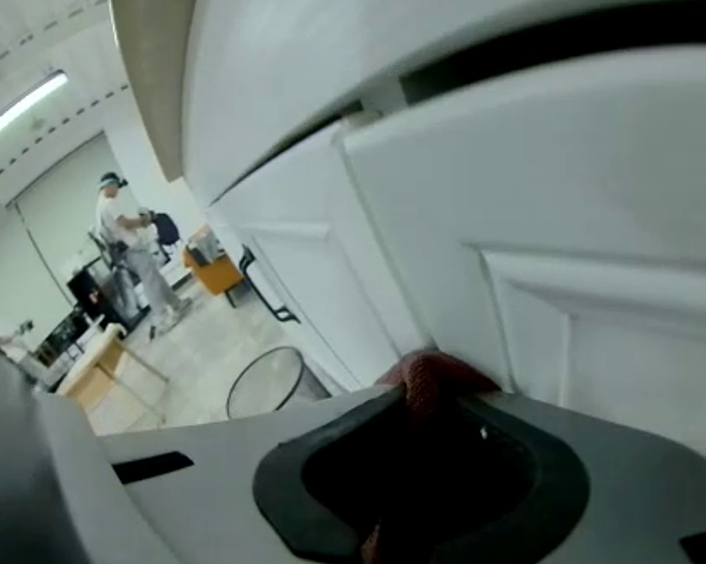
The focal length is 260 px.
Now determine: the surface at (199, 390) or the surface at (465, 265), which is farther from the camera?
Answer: The surface at (199, 390).
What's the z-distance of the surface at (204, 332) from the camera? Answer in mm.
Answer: About 1930mm.
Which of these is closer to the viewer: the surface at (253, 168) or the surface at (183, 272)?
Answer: The surface at (253, 168).
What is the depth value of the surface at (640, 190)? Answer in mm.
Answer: About 19mm.
